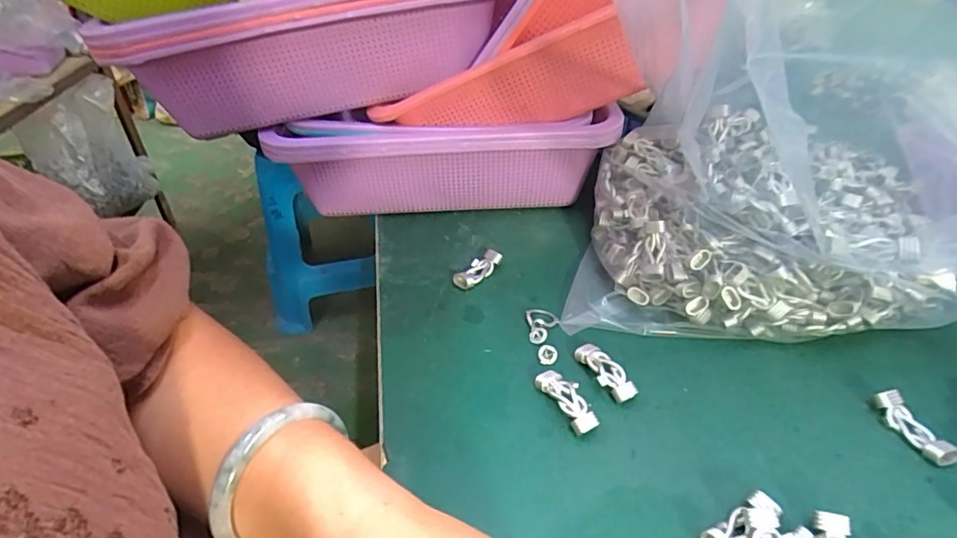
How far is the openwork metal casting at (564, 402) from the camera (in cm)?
30.4
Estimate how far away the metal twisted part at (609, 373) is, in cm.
32.1
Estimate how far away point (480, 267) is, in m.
0.400
